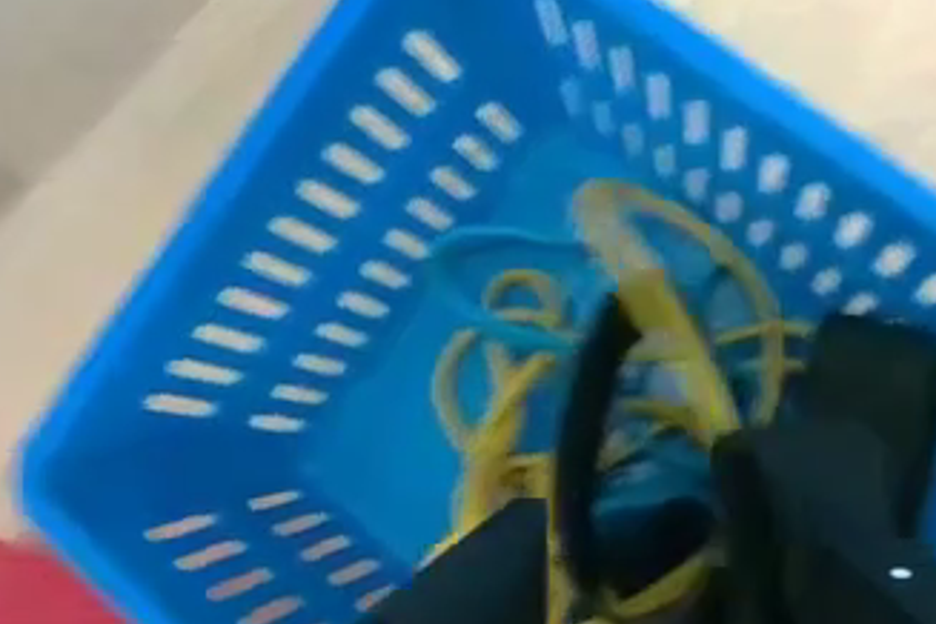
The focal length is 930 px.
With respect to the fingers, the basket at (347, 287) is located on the left.
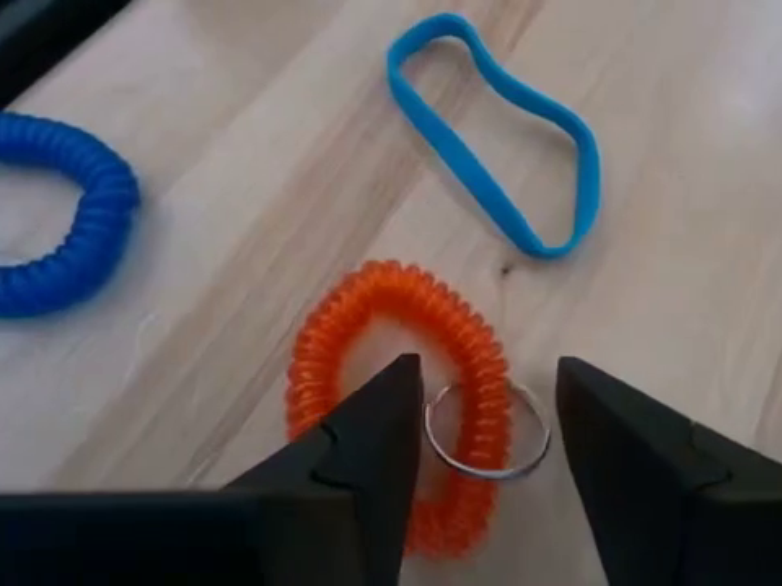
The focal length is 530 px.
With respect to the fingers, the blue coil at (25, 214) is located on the left.
